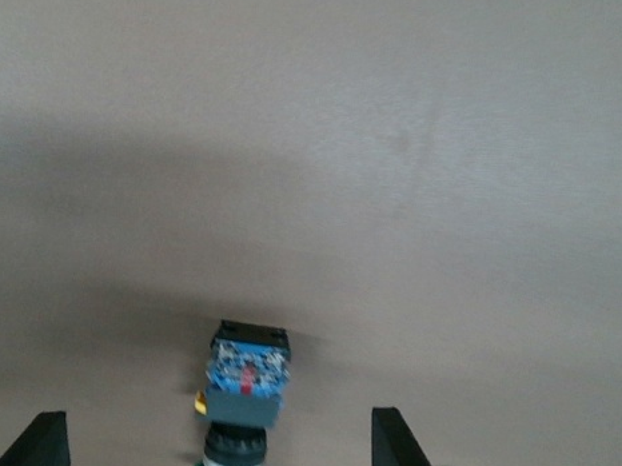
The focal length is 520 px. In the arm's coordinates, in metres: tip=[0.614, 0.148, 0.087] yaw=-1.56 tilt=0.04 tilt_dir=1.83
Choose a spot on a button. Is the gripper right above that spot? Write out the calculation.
Button: pixel (244, 411)
Going straight down, the gripper lands at: (233, 349)
Gap right in the picture ≈ 0.005 m
Gap up in the picture ≈ -0.027 m
Picture right, in the arm's axes = (cos(yaw), sin(yaw)) = (cos(-1.56), sin(-1.56)) = (0.011, -1.000)
Picture up, in the arm's axes = (-sin(yaw), cos(yaw)) = (1.000, 0.011)
Move = gap right · picture right + gap up · picture up = 0.005 · (0.011, -1.000) + (-0.027) · (1.000, 0.011) = (-0.027, -0.005) m
New position = tip + move = (0.614, 0.148) + (-0.027, -0.005) = (0.587, 0.143) m
Distance to move = √((-0.027)² + (-0.005)²) = 0.027 m
Lined up (within 0.02 m)? 0.027 ≥ 0.02, so no
